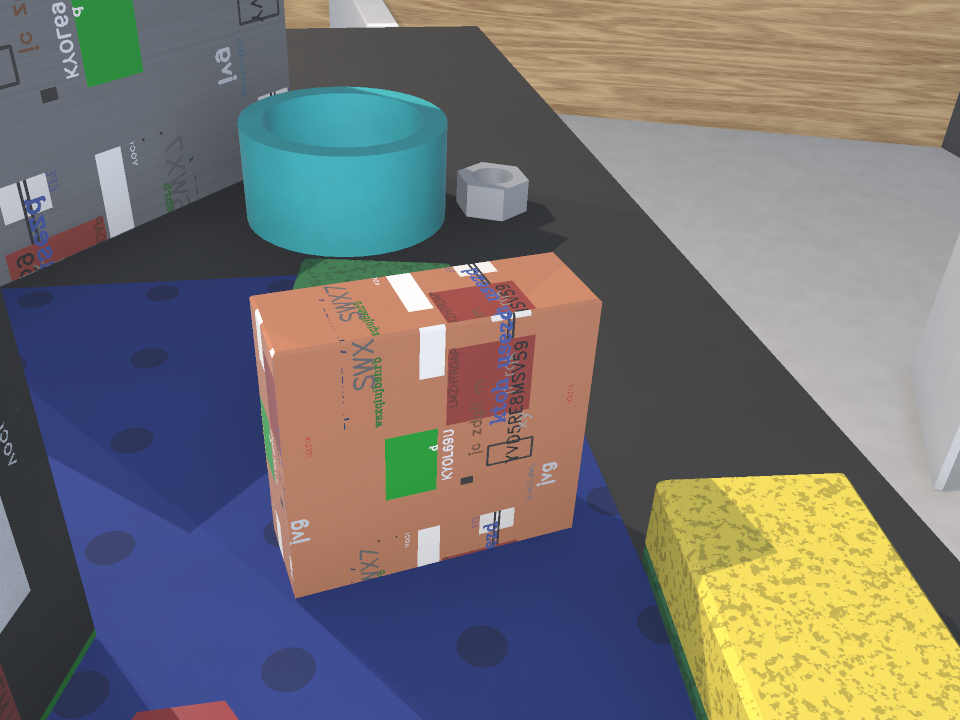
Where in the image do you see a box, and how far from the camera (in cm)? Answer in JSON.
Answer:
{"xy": [422, 414], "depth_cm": 23.2}

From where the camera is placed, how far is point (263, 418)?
0.247 meters

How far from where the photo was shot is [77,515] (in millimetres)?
274

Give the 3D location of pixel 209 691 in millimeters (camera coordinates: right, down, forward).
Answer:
(-66, 81, 225)

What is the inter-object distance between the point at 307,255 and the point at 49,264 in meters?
0.110

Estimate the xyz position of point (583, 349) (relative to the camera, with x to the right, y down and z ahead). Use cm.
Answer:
(2.7, -0.3, 24.1)

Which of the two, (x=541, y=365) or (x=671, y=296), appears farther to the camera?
(x=671, y=296)

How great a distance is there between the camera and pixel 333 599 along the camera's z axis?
25.1 centimetres

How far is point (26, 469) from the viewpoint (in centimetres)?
19.7

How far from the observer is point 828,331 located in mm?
1889

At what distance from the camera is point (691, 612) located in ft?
0.741

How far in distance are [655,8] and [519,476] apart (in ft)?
9.056

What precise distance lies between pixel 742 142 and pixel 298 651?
2.809 metres

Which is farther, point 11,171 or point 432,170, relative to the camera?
point 432,170

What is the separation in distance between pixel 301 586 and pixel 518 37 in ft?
9.216

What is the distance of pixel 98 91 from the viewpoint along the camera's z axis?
0.393 meters

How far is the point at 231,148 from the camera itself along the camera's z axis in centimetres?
47.1

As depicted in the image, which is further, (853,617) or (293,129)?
(293,129)
